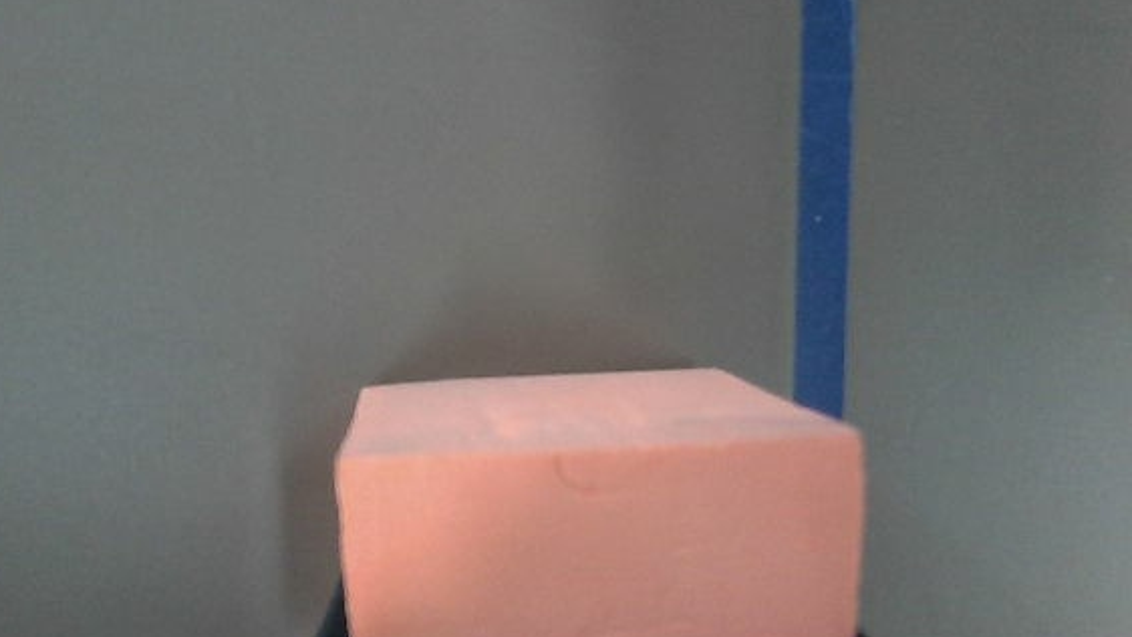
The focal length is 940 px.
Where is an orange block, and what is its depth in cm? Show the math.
Location: (601, 567)
Endpoints: (349, 613), (855, 613)
Apparent span = 855 - 349 = 506 px
Physical span ≈ 5.9 cm
Depth = focal length · physical span / apparent span = 940 · 5.9 / 506 = 11.0 cm
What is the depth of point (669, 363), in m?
0.167
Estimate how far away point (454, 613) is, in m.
0.106
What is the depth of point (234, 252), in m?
0.154
